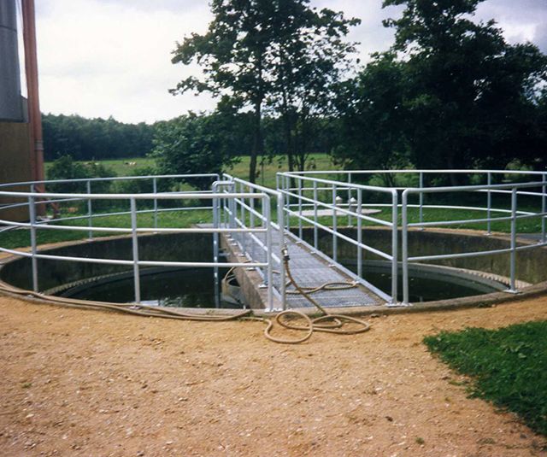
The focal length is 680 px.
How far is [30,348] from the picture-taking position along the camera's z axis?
566 centimetres

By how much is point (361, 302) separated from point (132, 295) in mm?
5607

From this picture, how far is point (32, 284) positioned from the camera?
37.3 ft

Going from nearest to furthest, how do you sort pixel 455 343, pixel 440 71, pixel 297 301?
pixel 455 343 < pixel 297 301 < pixel 440 71

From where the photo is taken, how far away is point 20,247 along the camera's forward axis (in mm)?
12211

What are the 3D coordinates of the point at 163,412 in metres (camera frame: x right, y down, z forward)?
(-0.68, 1.14, 4.20)

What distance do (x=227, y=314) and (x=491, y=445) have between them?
10.7 feet

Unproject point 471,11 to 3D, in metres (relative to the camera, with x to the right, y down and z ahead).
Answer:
(5.78, -6.34, 19.80)

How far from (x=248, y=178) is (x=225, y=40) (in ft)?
16.9

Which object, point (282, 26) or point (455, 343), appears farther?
point (282, 26)

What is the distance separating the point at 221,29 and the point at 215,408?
19193mm

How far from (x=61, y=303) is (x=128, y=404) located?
3142 mm

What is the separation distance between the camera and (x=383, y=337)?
18.8 feet

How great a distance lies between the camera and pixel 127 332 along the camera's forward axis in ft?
19.6

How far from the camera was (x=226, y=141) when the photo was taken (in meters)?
22.2

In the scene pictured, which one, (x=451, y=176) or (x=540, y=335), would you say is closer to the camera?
(x=540, y=335)

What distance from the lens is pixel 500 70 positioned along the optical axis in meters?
19.6

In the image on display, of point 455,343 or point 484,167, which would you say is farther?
point 484,167

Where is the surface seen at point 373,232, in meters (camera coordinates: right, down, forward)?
(2.05, 0.09, 13.87)

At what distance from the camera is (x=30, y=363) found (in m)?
5.23

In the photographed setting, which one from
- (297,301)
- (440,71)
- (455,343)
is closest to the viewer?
(455,343)

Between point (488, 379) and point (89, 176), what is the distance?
2102 cm

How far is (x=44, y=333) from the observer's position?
239 inches
